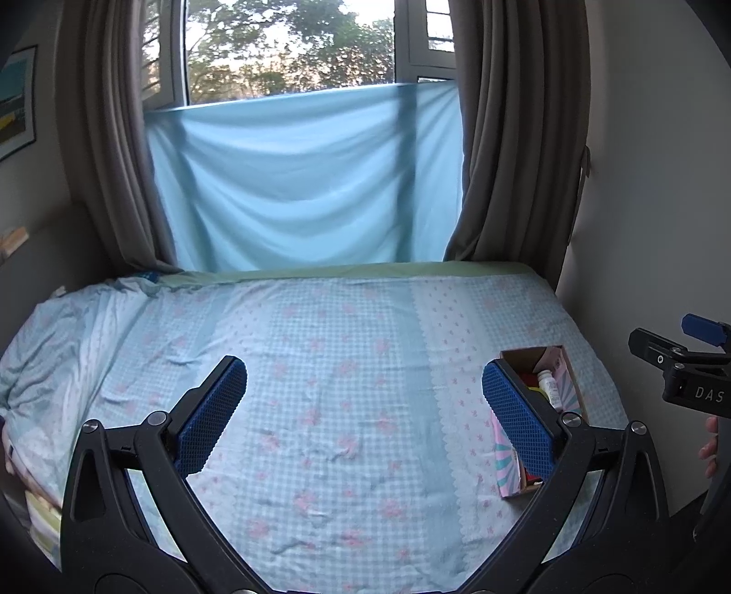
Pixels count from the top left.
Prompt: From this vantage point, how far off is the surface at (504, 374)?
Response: 9.3 centimetres

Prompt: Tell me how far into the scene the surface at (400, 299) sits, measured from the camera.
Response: 83.5 centimetres

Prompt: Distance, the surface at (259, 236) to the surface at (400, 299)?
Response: 68.5 centimetres

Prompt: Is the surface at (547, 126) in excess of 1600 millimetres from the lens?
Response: no

